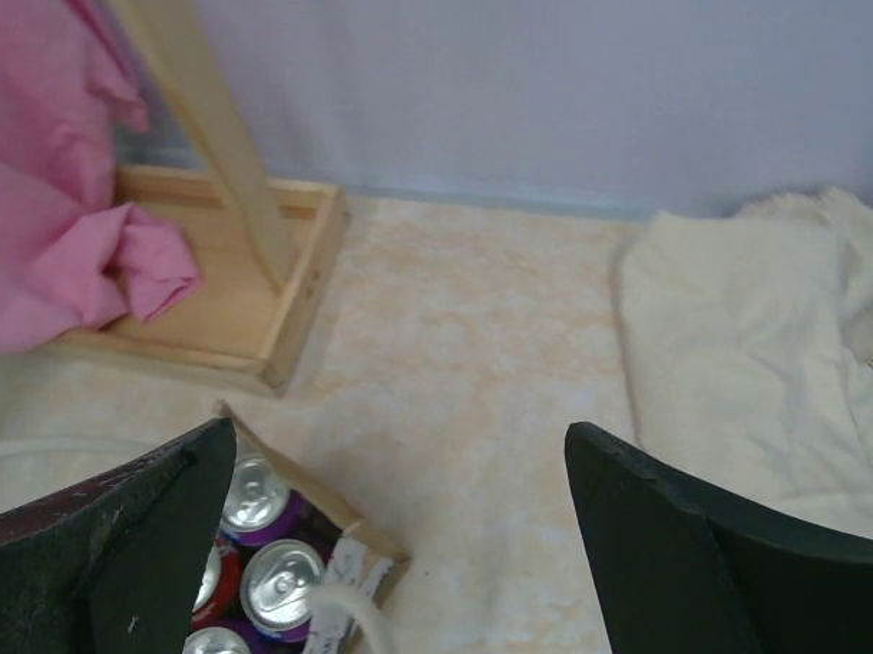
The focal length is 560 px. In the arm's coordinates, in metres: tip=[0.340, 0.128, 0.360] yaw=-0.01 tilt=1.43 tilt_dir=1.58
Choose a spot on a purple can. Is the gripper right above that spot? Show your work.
Purple can: pixel (263, 509)
Going straight down, the gripper lands at: (446, 604)
Error right in the image: about -0.118 m
Error up in the image: about 0.046 m
Image right, in the arm's axes = (cos(yaw), sin(yaw)) = (cos(-0.01), sin(-0.01)) = (1.000, -0.010)
Image up, in the arm's axes = (-sin(yaw), cos(yaw)) = (0.010, 1.000)
Move = error right * image right + error up * image up = -0.118 * (1.000, -0.010) + 0.046 * (0.010, 1.000) = (-0.118, 0.047) m
Target = tip + move = (0.340, 0.128) + (-0.118, 0.047) = (0.222, 0.175) m
Length of the move = sqrt((-0.118)^2 + 0.047^2) = 0.127 m
Lined up (within 0.02 m)? 0.127 >= 0.02, so no
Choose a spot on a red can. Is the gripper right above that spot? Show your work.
Red can: pixel (218, 588)
Going straight down, the gripper lands at: (446, 604)
Error right in the image: about -0.142 m
Error up in the image: about -0.003 m
Image right, in the arm's axes = (cos(yaw), sin(yaw)) = (cos(-0.01), sin(-0.01)) = (1.000, -0.010)
Image up, in the arm's axes = (-sin(yaw), cos(yaw)) = (0.010, 1.000)
Move = error right * image right + error up * image up = -0.142 * (1.000, -0.010) + (-0.003) * (0.010, 1.000) = (-0.142, -0.002) m
Target = tip + move = (0.340, 0.128) + (-0.142, -0.002) = (0.198, 0.126) m
Length of the move = sqrt((-0.142)^2 + (-0.002)^2) = 0.142 m
Lined up (within 0.02 m)? 0.142 >= 0.02, so no
